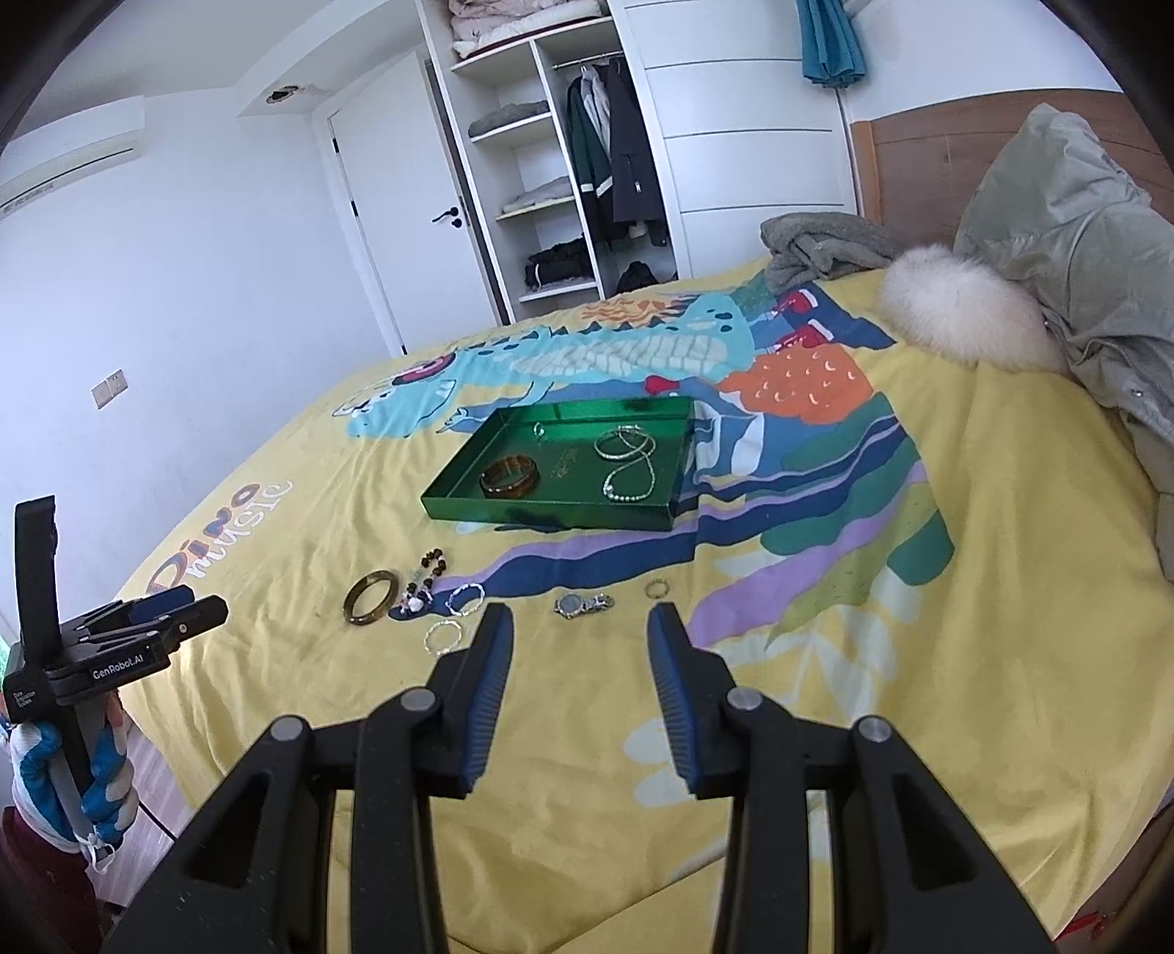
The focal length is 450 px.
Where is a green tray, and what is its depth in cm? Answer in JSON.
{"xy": [569, 481], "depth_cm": 53.5}
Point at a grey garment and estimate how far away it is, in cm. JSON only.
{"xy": [808, 246], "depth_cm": 71.7}
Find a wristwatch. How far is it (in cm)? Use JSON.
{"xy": [572, 604], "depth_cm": 39.0}
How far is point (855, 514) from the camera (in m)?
0.33
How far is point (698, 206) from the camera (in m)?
1.35
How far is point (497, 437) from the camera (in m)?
0.67
